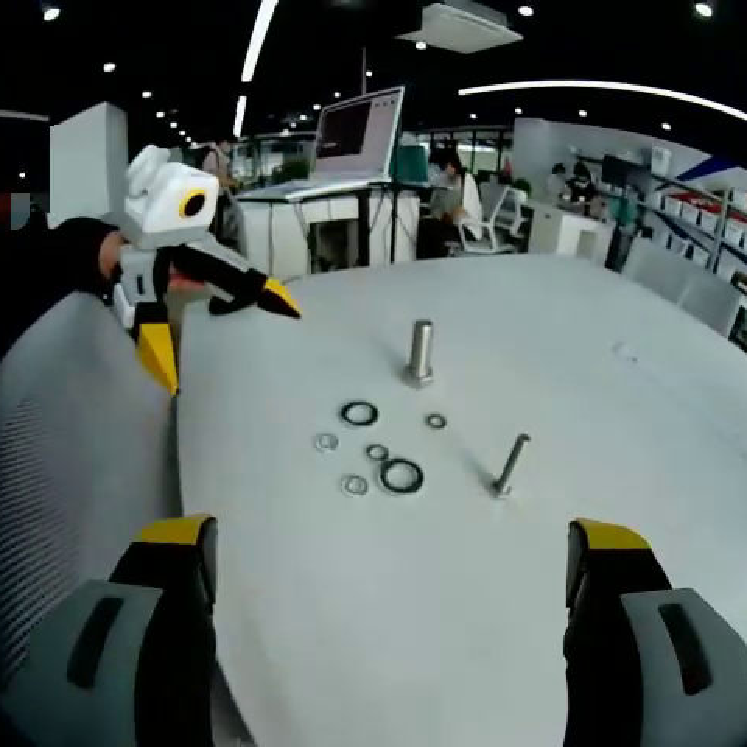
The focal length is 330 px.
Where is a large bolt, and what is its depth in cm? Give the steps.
Pixel: (419, 374)
Opposite edges: (419, 321), (419, 386)
Size in pixels = 386 - 321 = 65 px
Actual size ≈ 6.5 cm
Distance from the camera = focal length × actual size / size in pixels = 330 × 6.5 / 65 = 33.0 cm
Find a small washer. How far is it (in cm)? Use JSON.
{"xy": [350, 416], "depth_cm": 29.8}
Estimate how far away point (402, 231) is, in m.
2.085
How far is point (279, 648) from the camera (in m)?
0.136
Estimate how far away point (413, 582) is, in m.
0.176
